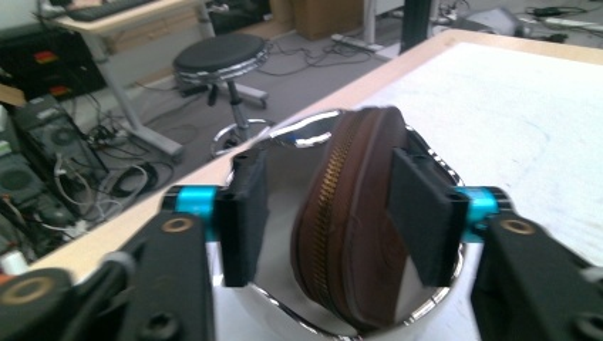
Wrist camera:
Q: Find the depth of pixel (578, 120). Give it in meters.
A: 0.334 meters.
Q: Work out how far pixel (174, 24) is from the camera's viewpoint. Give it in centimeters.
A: 157.9 centimeters.
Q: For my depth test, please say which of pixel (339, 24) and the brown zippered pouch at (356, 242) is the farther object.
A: Pixel (339, 24).
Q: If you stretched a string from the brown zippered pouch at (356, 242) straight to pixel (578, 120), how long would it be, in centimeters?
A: 37.0 centimeters.
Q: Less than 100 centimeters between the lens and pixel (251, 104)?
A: No.
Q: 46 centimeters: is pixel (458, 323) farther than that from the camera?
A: No.
